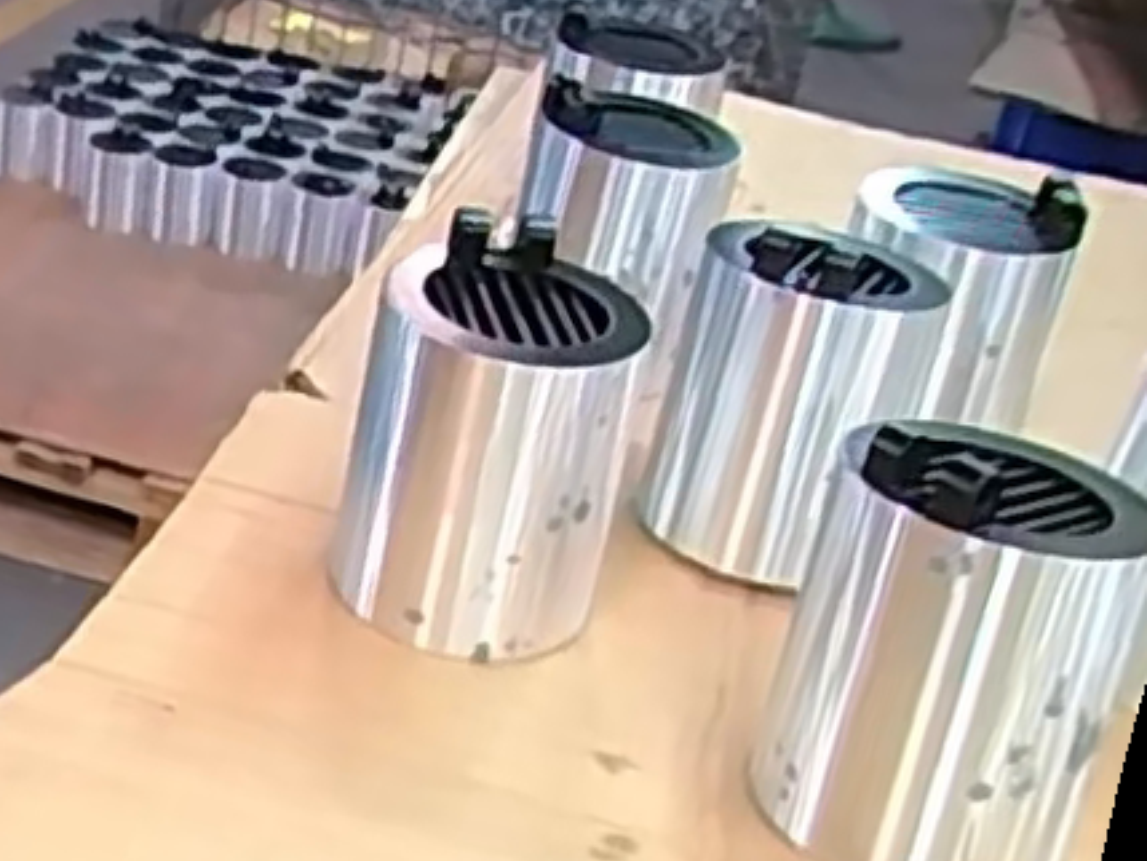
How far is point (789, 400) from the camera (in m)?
0.581
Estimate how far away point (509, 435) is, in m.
0.518
